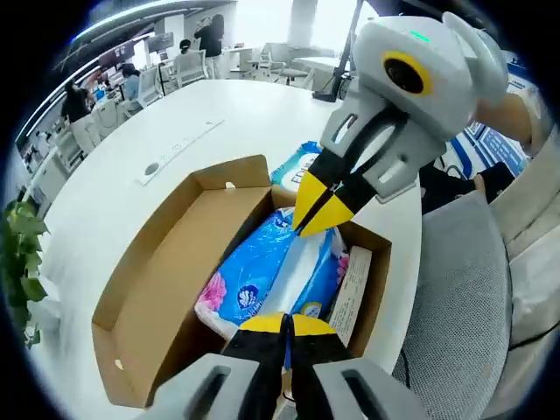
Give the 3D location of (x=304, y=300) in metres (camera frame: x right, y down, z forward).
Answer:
(0.011, 0.052, 0.125)

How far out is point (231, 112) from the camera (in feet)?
1.552

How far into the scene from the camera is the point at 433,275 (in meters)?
0.262

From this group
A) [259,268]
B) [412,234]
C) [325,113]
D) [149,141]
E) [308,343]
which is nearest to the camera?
[308,343]

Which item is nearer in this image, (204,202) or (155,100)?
(204,202)

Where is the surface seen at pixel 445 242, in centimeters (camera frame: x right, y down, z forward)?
(30.9, 2.9, 26.4)

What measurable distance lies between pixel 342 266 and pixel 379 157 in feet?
0.337

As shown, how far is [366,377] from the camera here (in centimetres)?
4.3

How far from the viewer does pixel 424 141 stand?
0.086m

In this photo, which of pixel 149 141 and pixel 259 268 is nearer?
pixel 259 268

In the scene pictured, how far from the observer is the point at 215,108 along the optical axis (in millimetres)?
492

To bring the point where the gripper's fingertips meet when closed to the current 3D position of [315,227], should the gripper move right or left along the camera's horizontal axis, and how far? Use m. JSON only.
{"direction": "right", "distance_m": 0.023}

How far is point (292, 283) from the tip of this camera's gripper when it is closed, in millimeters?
13

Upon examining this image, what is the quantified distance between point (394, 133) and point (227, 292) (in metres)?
0.165

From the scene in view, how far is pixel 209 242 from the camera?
18.0cm

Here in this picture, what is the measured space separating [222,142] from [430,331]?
0.574m

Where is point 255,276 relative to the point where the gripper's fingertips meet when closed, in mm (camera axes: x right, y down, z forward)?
(-21, -15, 6)

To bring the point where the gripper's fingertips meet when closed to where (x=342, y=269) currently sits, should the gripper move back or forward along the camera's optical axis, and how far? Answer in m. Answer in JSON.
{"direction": "forward", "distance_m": 0.042}

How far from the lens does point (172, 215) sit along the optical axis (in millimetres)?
249

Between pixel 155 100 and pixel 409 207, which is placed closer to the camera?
pixel 409 207

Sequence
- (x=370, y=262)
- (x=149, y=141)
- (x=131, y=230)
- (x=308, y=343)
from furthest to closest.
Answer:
(x=149, y=141)
(x=131, y=230)
(x=370, y=262)
(x=308, y=343)

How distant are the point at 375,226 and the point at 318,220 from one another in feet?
0.713

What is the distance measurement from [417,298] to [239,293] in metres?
0.325

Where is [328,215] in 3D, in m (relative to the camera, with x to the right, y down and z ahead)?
(0.028, -0.009, 0.129)

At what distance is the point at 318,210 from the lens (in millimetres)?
141

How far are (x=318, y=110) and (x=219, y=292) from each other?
0.616 metres

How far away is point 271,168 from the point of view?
349 mm
